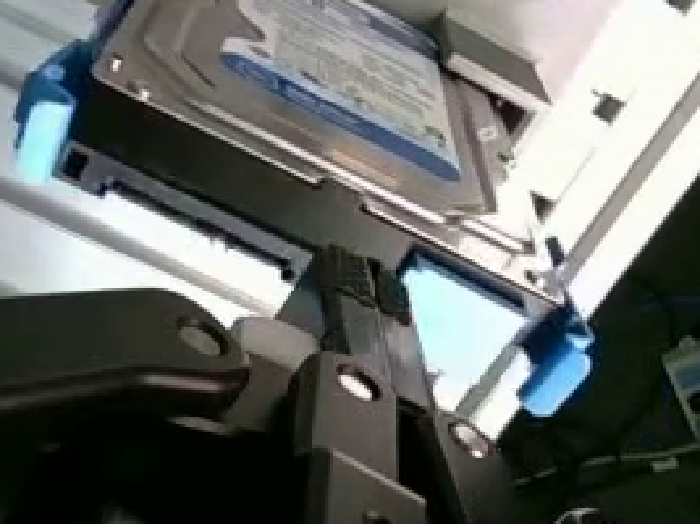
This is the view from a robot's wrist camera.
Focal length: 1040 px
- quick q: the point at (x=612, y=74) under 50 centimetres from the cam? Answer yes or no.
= Yes.
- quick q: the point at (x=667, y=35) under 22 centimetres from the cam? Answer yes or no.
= No.
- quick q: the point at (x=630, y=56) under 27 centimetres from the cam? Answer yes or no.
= No.
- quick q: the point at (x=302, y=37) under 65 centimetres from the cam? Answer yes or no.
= Yes.
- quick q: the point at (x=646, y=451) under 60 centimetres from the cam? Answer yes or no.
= No.
